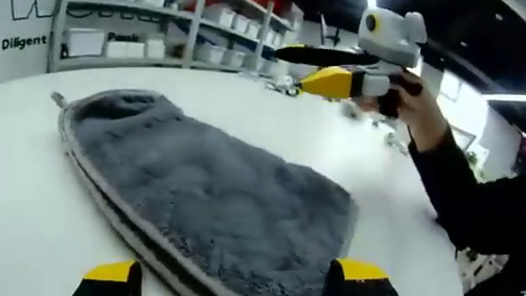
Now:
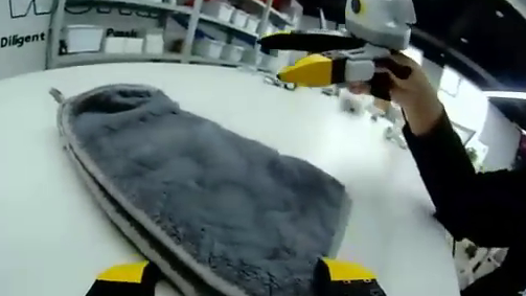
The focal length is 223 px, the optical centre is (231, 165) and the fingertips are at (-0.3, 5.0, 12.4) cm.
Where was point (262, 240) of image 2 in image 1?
[271, 249]
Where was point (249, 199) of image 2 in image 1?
[257, 208]
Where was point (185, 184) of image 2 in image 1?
[192, 193]
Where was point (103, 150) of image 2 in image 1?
[106, 157]
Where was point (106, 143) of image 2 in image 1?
[109, 150]
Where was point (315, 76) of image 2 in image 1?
[333, 88]
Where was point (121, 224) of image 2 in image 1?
[126, 234]
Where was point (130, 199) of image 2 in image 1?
[135, 209]
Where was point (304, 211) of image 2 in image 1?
[313, 219]
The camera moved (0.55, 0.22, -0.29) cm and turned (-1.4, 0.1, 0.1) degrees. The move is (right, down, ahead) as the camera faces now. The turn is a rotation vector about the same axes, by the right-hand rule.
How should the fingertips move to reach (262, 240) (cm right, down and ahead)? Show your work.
In image 1: (271, 249)
Lens distortion: small
With the camera's turn undone = (271, 249) rotated by (1.4, -0.1, -0.1) degrees = (270, 243)
Shift in x = 270 - 262 = 8 px, too small to triangulate
Depth ≈ 13.1 cm
Right of the camera ≈ 1.9 cm
Down from the camera ≈ 4.6 cm
Offset = (right, down, depth) - fingertips = (1.9, 4.6, 13.1) - (-0.3, 5.0, 12.4) = (2.2, -0.4, 0.7) cm
If I closed now, would that point be between the fingertips? maybe
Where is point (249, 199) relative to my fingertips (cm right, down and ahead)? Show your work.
In image 1: (257, 208)
Lens distortion: small
With the camera's turn undone = (257, 208) rotated by (1.4, -0.1, -0.1) degrees = (257, 202)
Shift in x = 257 - 249 = 8 px, too small to triangulate
Depth ≈ 16.3 cm
Right of the camera = (x - centre x) * depth / focal length = (249 - 231) * 16.3 / 223 = 1.3 cm
Down from the camera = (y - centre y) * depth / focal length = (199 - 165) * 16.3 / 223 = 2.5 cm
Offset = (right, down, depth) - fingertips = (1.3, 2.5, 16.3) - (-0.3, 5.0, 12.4) = (1.6, -2.5, 3.9) cm
If I closed now, would that point be between the fingertips? no
